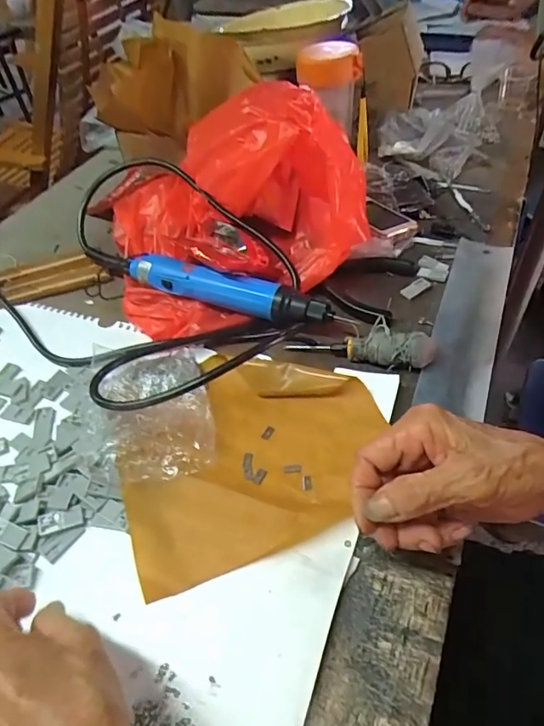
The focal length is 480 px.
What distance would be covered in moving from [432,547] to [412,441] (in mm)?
55

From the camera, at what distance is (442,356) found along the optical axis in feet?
1.302

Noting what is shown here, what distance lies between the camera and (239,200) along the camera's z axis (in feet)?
1.595

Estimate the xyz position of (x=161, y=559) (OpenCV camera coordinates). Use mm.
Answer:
(-70, 124, 303)

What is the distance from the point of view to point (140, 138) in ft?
2.061

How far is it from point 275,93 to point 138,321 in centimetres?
24.8

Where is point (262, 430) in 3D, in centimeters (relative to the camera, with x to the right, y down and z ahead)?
(-0.8, 5.2, 36.9)

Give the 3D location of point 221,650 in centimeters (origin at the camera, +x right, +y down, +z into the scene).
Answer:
(-2.8, 15.9, 26.6)

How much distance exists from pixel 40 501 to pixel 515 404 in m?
1.148

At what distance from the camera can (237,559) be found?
298 millimetres

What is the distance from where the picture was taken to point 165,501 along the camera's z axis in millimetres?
324

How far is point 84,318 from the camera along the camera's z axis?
0.486 m

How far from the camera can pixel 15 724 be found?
18.3cm

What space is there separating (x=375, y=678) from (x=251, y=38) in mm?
787

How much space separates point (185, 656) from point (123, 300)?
32.6 centimetres

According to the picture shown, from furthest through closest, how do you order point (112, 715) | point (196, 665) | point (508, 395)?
point (508, 395) → point (196, 665) → point (112, 715)

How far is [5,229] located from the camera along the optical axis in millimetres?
617

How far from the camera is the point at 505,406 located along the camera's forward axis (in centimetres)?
120.3

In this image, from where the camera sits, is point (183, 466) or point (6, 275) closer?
point (183, 466)

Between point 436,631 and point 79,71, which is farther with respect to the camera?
point 79,71

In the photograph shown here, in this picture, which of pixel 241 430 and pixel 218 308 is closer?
pixel 241 430

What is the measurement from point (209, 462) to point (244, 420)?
48 mm

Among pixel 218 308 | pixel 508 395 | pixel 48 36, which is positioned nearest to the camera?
pixel 218 308
